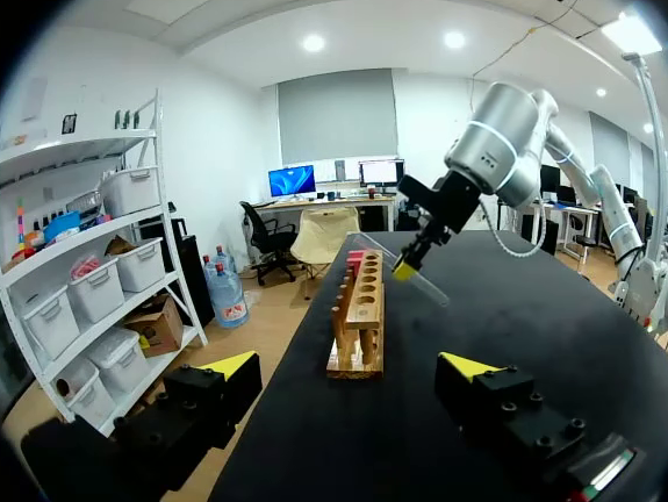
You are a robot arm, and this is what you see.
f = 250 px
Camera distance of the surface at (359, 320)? 244 mm
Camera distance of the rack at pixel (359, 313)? 257 mm
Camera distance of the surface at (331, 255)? 2033 mm
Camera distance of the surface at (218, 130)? 2213 mm
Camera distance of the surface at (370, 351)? 267 mm
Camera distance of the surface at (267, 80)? 2509 mm
